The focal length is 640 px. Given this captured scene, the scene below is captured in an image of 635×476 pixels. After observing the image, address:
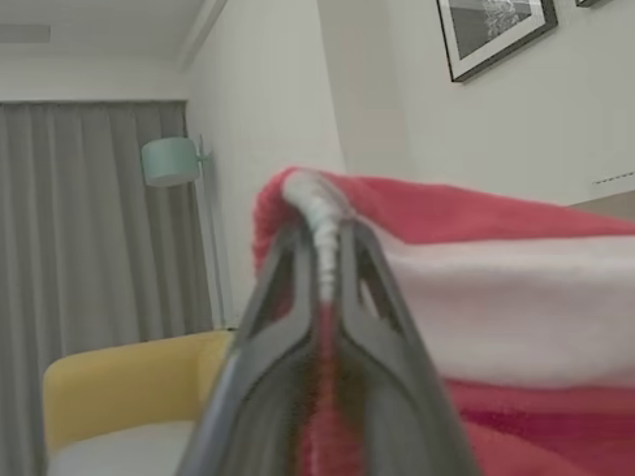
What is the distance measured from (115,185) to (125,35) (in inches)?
32.89

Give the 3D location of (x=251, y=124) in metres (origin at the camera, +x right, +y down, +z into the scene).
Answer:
(-0.287, -0.501, 2.779)

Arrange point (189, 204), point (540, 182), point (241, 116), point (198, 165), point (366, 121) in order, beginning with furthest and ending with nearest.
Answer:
1. point (189, 204)
2. point (198, 165)
3. point (241, 116)
4. point (366, 121)
5. point (540, 182)

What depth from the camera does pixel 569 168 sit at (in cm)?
156.6

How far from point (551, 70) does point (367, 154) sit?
0.683 metres

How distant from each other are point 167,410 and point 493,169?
1.682 m

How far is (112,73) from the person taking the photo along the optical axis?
3.617 meters

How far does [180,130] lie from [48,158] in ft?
2.488

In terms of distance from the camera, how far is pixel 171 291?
364.4cm

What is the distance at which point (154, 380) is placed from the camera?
2.686 metres

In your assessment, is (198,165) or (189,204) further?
(189,204)

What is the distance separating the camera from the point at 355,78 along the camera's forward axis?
2127mm

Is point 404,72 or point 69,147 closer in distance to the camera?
point 404,72

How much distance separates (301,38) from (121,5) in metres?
1.345

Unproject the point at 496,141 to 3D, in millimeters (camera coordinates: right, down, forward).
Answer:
(508, -275, 1788)

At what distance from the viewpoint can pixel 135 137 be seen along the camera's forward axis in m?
3.698

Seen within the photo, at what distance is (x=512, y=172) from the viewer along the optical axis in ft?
5.753

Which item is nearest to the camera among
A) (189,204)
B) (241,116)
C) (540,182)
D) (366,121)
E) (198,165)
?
(540,182)

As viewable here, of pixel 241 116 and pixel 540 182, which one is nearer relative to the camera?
pixel 540 182

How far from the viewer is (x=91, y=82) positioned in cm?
356.2

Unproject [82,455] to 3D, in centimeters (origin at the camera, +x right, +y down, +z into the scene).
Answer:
(-78.4, 72.8, 218.2)

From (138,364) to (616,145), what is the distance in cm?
203.3

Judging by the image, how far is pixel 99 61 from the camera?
11.801 ft
